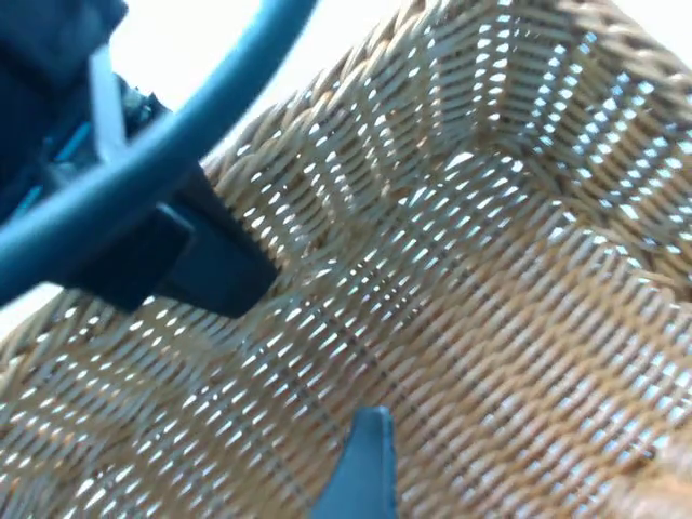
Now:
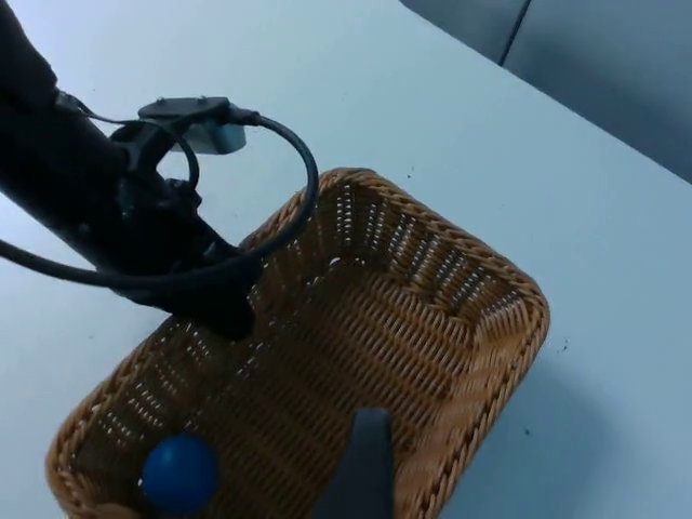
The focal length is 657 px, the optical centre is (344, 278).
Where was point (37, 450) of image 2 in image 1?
out of view
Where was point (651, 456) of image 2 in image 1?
out of view
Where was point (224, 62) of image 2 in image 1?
out of view
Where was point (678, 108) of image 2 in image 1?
out of view
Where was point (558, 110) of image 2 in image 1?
out of view
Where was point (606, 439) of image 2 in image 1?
out of view
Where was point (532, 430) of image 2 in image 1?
out of view
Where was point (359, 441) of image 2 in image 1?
on the gripper
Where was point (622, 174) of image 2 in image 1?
out of view
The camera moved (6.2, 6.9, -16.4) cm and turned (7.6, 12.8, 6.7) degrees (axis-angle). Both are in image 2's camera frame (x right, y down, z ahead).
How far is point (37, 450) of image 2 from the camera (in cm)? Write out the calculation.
Same point in image 1: out of view, so can't triangulate
Depth ≈ 44.5 cm
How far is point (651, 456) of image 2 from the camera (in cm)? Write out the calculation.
Same point in image 1: out of view, so can't triangulate
Depth ≈ 49.2 cm
